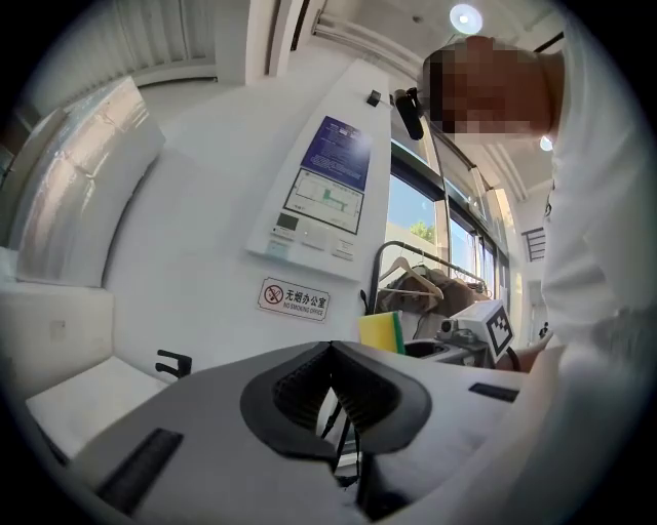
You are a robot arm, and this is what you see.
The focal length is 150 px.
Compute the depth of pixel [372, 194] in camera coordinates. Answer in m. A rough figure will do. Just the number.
0.68
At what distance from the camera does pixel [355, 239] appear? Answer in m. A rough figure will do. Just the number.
0.61
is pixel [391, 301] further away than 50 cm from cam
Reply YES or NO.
YES
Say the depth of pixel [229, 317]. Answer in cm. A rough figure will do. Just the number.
46
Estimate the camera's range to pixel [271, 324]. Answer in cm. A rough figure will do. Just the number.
50
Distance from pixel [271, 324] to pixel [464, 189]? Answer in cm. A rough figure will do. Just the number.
359
